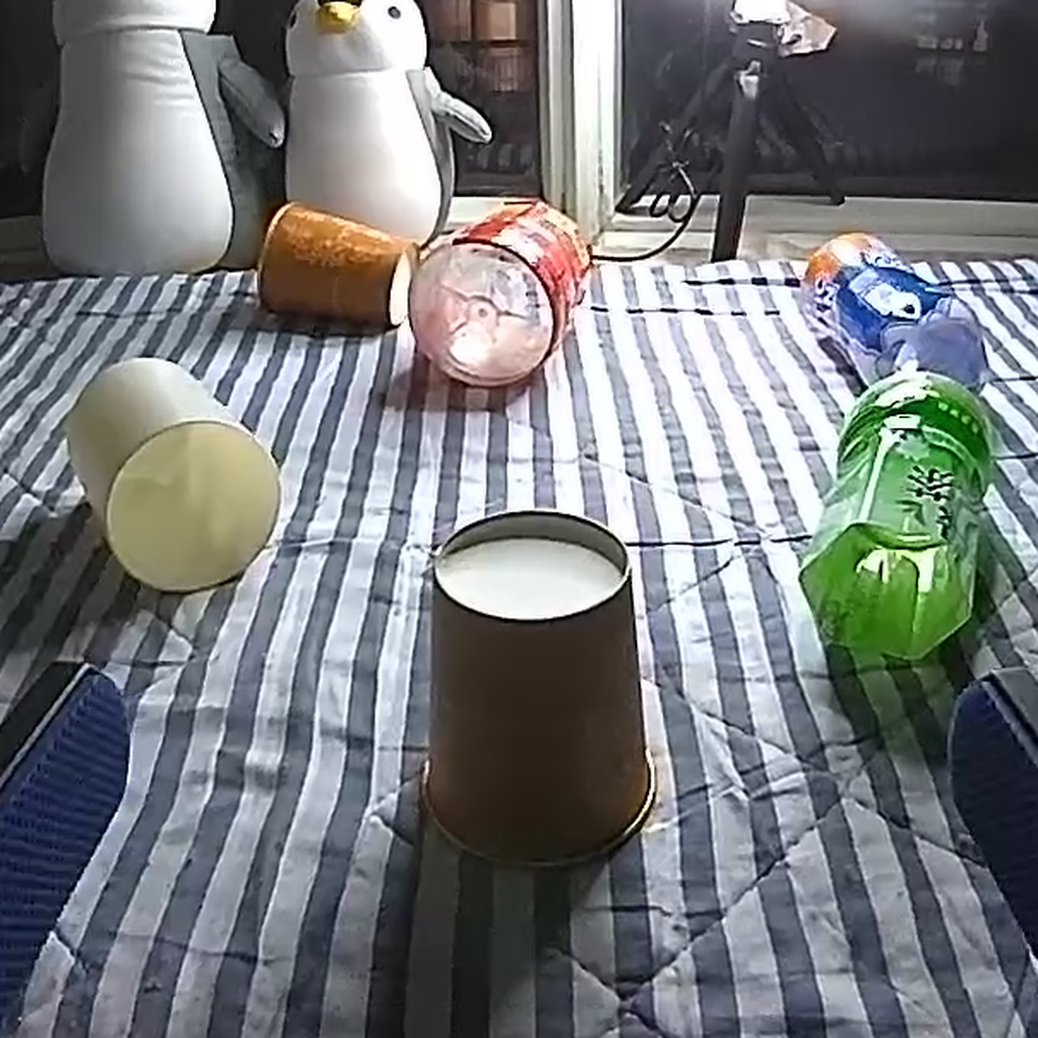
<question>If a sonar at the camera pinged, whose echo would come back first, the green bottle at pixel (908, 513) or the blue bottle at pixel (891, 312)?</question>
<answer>the green bottle</answer>
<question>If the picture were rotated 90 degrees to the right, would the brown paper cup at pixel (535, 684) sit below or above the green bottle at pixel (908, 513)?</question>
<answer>above</answer>
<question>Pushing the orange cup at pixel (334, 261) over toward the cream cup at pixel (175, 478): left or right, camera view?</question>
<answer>left</answer>
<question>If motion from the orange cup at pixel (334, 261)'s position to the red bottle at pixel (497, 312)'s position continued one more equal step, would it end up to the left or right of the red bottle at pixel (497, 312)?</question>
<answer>right</answer>
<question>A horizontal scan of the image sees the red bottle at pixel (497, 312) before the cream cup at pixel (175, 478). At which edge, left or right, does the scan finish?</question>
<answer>left</answer>
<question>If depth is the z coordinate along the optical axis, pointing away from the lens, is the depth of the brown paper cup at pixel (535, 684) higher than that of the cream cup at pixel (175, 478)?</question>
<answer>no</answer>
